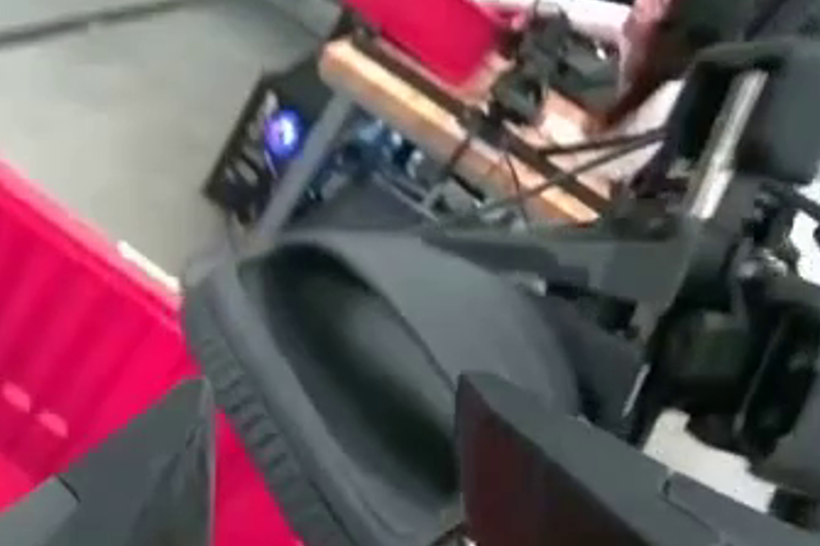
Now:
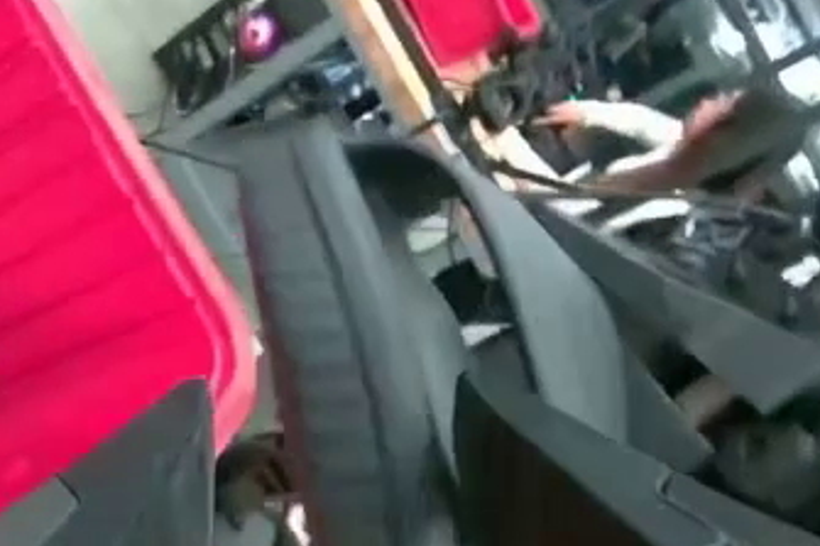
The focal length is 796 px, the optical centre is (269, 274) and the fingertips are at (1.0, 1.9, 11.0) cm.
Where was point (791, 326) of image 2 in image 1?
[661, 239]
